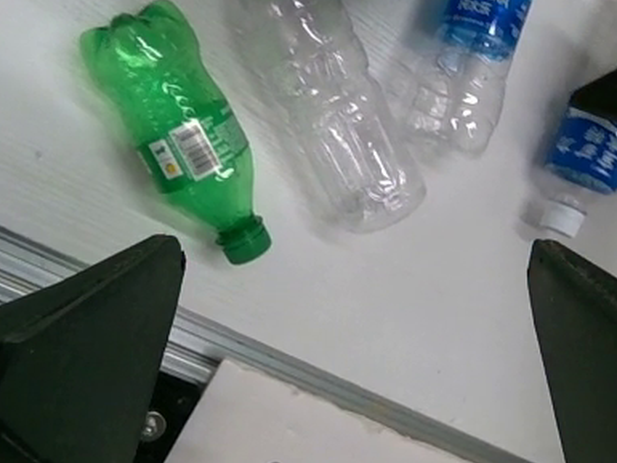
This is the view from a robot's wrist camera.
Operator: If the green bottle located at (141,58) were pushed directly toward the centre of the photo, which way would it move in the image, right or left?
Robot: Right.
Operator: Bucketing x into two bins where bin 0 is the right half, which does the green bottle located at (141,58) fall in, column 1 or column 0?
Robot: Column 1.
